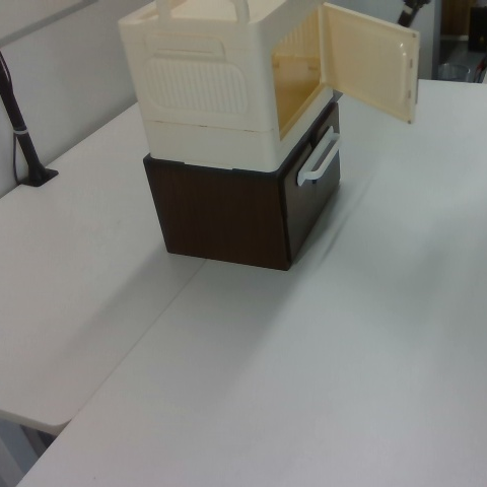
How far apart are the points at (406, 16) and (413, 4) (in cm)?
3.4
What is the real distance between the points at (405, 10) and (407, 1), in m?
0.027
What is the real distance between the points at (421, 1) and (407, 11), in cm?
2.9
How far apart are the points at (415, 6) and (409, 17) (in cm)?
2.6
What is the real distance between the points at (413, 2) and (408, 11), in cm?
3.3
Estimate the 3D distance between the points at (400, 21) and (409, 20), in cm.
1.6
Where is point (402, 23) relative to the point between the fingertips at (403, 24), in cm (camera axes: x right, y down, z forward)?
-0.3, 0.1, -0.7
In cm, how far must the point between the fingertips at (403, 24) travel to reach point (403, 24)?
0.7
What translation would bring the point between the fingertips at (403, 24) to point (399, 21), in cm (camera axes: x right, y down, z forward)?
-0.8, -0.4, -0.5
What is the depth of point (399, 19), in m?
1.099
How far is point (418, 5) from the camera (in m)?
1.076
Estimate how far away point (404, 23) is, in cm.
109.6
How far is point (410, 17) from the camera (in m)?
1.092
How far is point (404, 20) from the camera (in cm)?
109.3
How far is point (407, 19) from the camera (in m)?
1.094
